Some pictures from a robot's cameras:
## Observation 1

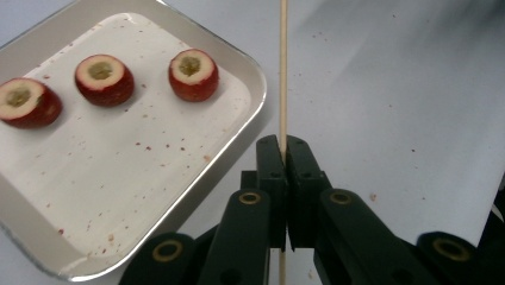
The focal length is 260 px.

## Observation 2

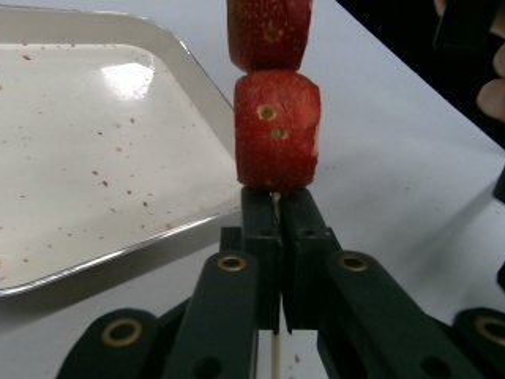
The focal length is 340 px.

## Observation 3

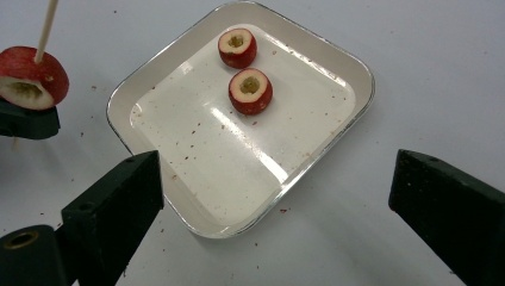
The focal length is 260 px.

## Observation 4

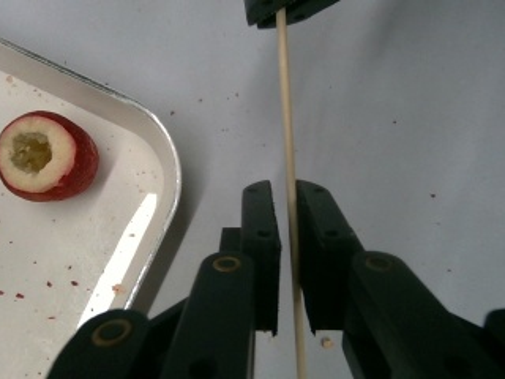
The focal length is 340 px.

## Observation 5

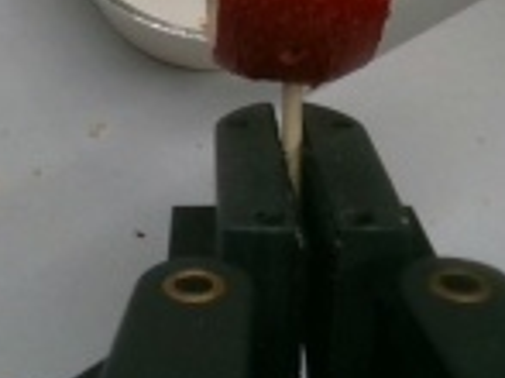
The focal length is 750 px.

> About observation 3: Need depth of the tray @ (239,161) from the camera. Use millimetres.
170 mm, roughly.
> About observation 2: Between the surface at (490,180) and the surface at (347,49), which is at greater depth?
The surface at (347,49) is farther.
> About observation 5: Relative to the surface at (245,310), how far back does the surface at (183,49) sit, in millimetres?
I'd say 69 mm.
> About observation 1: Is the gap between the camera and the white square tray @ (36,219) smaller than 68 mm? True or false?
false
